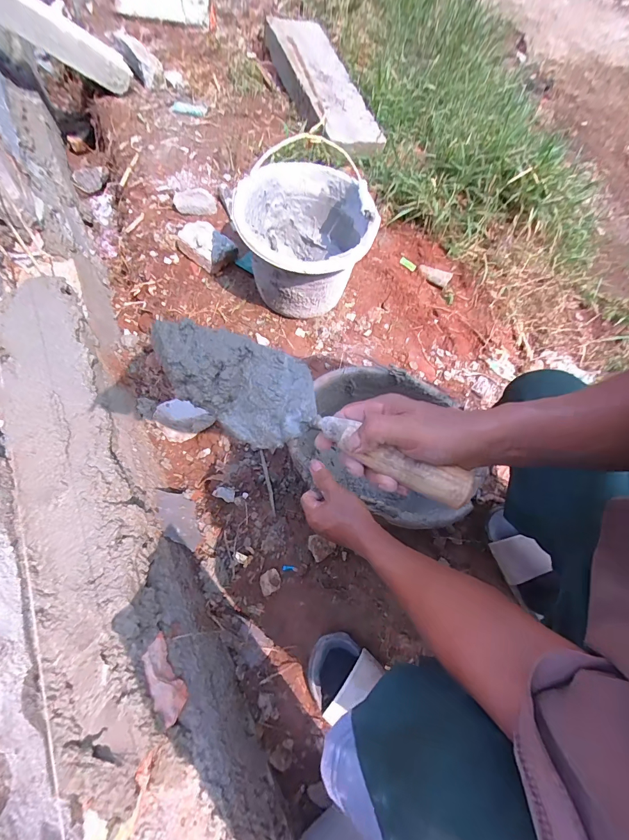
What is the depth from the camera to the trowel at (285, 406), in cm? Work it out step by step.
Edges: (155, 353), (477, 484)
Actual size across the line of sight ≈ 31.0 cm
Size in the image = √((477 - 155)² + (484 - 353)²) = 348 px
Focal length ≈ 360 px
Depth = focal length · actual size / size in the image = 360 · 31.0 / 348 = 32.1 cm
